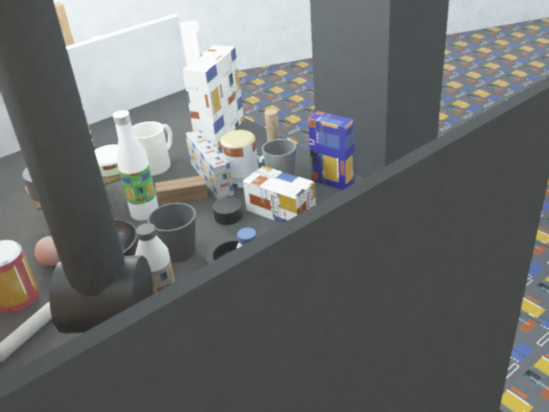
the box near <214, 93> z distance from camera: 144 centimetres
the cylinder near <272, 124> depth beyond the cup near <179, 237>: 34 centimetres
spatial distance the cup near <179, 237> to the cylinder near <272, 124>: 46 centimetres
